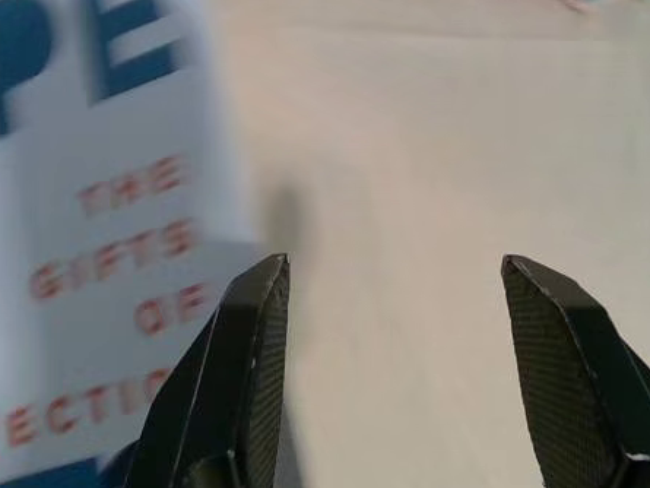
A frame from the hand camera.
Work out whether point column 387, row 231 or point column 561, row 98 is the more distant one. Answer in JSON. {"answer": "point column 561, row 98"}
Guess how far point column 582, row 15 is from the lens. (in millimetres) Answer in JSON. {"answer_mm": 429}
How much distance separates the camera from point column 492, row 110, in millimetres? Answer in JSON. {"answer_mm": 340}
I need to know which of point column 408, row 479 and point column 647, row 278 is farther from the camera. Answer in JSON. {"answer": "point column 647, row 278"}
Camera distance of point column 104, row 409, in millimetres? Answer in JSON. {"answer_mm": 136}
